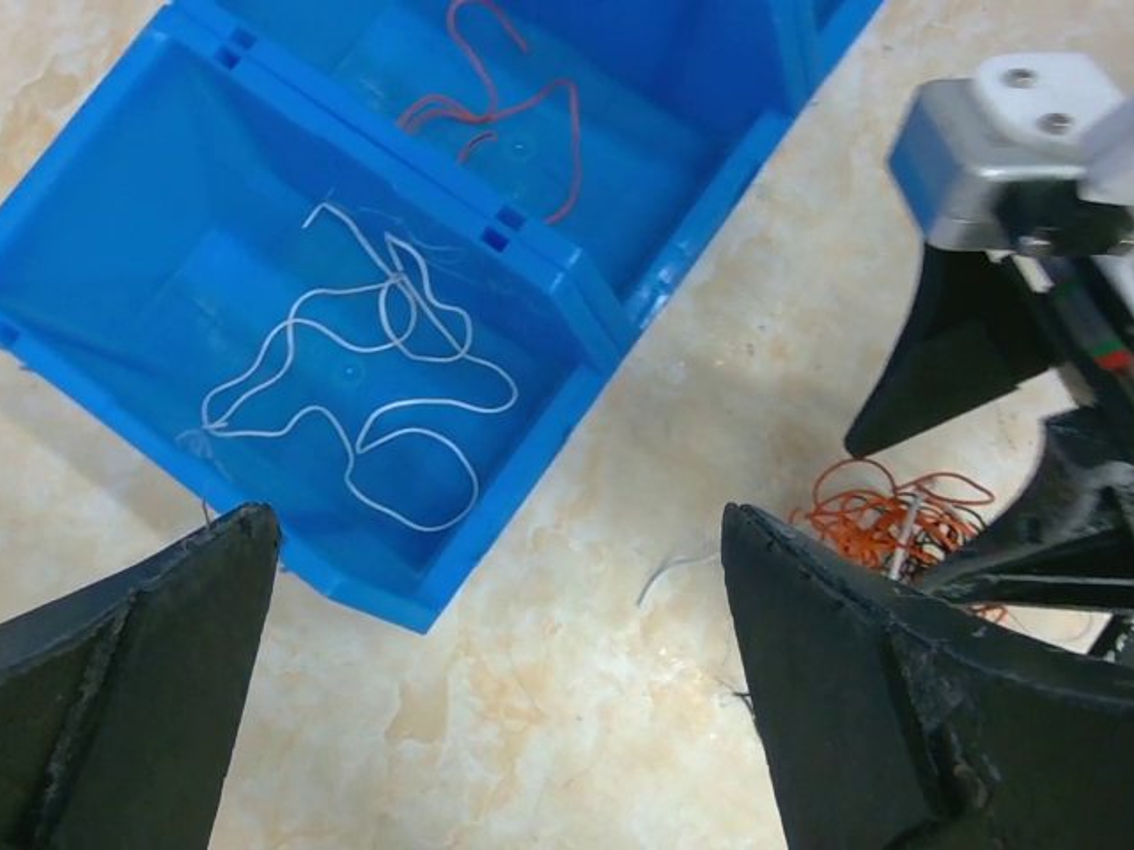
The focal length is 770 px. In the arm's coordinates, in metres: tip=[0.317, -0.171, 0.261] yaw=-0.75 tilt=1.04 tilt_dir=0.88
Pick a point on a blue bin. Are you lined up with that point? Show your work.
Blue bin: at (132, 275)
Spot straight below the gripper: (540, 543)
Offset right in the picture ~ -0.203 m
Offset up in the picture ~ 0.130 m
Picture right, in the arm's axes = (cos(yaw), sin(yaw)) = (cos(-0.75), sin(-0.75)) = (0.732, -0.682)
Picture up, in the arm's axes = (-sin(yaw), cos(yaw)) = (0.682, 0.732)
Move = offset right * picture right + offset up * picture up = -0.203 * (0.732, -0.682) + 0.130 * (0.682, 0.732) = (-0.060, 0.234) m
Target = tip + move = (0.317, -0.171) + (-0.060, 0.234) = (0.257, 0.063) m
Distance to move = sqrt((-0.060)**2 + 0.234**2) = 0.242 m
Lined up (within 0.02 m)? 0.242 >= 0.02, so no
